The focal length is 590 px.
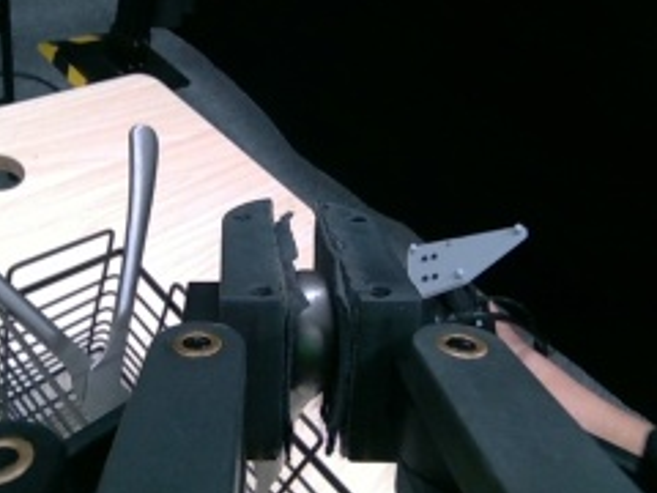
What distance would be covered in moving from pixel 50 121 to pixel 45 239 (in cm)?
16.1

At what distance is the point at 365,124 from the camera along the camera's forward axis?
1.392 metres

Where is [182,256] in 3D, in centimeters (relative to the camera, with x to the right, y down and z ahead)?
(-12.9, 0.9, 51.1)

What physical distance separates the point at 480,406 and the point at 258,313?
2.9 centimetres

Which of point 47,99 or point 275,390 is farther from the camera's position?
point 47,99

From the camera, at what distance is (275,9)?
1458mm

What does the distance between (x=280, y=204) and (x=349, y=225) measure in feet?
1.676

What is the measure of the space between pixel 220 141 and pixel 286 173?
876 mm

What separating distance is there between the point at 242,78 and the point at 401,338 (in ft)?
5.387

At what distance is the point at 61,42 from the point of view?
169.4 centimetres

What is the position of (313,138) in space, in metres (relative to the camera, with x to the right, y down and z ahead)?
(-0.042, -0.279, 1.526)

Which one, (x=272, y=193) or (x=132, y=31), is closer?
(x=272, y=193)

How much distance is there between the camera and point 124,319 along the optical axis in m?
0.312

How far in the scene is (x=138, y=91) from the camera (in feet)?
2.134

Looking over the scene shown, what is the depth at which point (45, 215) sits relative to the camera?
1.583 ft

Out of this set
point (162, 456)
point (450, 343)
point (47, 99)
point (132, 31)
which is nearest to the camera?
point (162, 456)

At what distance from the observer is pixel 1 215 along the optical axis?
1.521 ft

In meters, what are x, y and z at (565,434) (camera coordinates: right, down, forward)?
(0.022, 0.018, 0.061)

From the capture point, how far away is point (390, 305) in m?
0.080

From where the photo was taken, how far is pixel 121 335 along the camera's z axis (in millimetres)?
312

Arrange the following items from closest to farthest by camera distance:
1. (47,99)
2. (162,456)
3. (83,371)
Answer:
(162,456)
(83,371)
(47,99)

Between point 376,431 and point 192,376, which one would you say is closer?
point 192,376
